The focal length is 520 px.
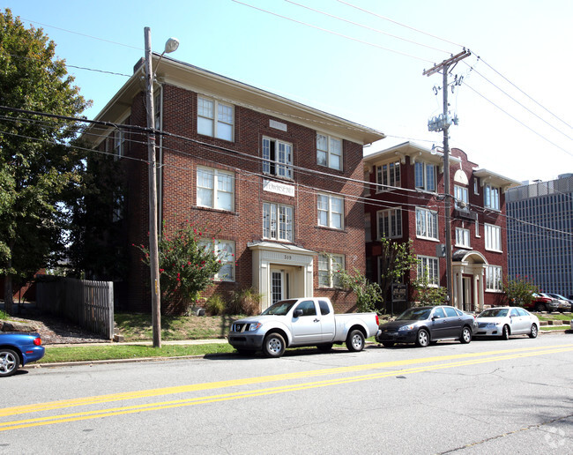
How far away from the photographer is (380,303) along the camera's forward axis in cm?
3062

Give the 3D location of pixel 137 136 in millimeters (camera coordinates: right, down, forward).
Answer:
(-6606, -4034, 22797)

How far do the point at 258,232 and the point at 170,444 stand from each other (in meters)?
18.3

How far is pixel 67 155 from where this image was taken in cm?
1998

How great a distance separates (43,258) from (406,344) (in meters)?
14.3

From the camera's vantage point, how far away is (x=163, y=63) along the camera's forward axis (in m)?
20.5

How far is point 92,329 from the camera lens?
17562mm

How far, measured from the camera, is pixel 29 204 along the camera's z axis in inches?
685

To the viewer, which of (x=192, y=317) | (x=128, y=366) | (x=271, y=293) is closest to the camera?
(x=128, y=366)

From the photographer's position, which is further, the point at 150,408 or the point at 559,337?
the point at 559,337

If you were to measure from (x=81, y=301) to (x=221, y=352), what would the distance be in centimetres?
671

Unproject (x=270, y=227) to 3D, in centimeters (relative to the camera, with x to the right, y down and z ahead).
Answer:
(-77, 2, 2444)

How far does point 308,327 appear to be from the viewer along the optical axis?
584 inches

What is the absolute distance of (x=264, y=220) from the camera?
2419 centimetres

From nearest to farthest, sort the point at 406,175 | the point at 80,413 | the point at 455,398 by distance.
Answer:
the point at 80,413
the point at 455,398
the point at 406,175

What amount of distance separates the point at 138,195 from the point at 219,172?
356cm

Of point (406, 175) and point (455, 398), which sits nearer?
point (455, 398)

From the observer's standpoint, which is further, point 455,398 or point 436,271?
point 436,271

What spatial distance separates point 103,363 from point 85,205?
10008mm

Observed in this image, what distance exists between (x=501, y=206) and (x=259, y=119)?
81.7ft

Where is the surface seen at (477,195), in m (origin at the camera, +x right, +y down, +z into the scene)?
(14.21, -2.40, 38.41)

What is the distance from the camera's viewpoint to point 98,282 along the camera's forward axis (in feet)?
56.7

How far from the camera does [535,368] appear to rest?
39.5ft
